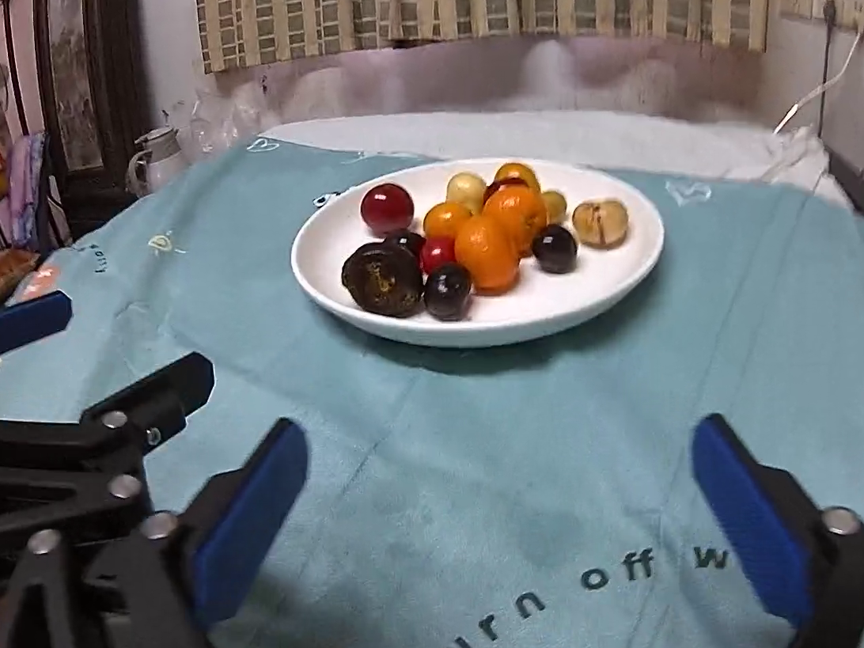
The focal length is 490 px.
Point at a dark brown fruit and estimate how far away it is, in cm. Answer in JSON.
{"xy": [384, 280], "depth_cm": 26.7}
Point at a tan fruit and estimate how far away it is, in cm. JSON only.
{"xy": [599, 222], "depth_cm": 32.9}
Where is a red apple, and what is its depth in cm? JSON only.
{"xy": [388, 206], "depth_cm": 36.1}
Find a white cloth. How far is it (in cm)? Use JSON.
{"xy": [510, 138], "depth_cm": 59.9}
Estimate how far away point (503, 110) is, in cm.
113.8
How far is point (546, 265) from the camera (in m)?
0.314
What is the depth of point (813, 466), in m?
0.170
